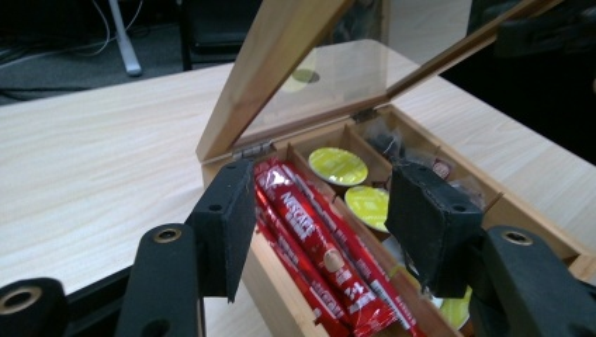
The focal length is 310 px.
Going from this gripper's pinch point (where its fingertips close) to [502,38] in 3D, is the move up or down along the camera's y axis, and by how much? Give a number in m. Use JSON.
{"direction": "up", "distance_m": 0.100}

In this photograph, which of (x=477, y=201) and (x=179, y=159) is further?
(x=179, y=159)

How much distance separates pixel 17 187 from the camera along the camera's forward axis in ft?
0.991

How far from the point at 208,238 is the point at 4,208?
0.331 metres

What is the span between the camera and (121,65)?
5.547 ft

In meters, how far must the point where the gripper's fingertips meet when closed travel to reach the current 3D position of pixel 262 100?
0.088

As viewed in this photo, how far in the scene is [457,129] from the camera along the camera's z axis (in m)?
0.468

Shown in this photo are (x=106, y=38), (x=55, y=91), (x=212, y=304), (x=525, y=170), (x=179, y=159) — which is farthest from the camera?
(x=106, y=38)

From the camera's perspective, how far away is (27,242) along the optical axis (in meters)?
0.264

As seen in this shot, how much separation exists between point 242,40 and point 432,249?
1.167 metres

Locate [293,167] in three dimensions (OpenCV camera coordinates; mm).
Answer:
(-4, -1, 270)

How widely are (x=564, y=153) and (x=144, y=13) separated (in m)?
2.345

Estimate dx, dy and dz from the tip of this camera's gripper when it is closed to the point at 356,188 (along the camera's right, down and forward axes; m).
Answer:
(0.041, 0.010, 0.149)

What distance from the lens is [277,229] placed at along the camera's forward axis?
0.735 feet

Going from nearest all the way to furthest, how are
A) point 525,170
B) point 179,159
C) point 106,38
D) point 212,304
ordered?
point 212,304 < point 179,159 < point 525,170 < point 106,38

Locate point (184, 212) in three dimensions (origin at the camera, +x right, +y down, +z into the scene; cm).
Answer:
(-11.3, 4.4, 30.5)

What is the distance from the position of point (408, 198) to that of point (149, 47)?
7.098ft

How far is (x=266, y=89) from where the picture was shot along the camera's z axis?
17.0 cm

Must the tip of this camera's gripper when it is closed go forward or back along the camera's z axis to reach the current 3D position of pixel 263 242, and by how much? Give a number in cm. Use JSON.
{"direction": "forward", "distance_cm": 9.5}

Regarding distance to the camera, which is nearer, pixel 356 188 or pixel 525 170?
pixel 356 188

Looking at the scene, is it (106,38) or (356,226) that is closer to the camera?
(356,226)

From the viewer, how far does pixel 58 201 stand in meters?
0.296

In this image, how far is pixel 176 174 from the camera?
13.33 inches

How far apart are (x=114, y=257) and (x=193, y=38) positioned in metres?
1.004

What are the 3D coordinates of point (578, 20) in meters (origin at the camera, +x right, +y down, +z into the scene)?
(0.182, -0.096, 0.197)

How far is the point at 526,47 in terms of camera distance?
21.1cm

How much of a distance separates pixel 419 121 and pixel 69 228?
0.462 metres
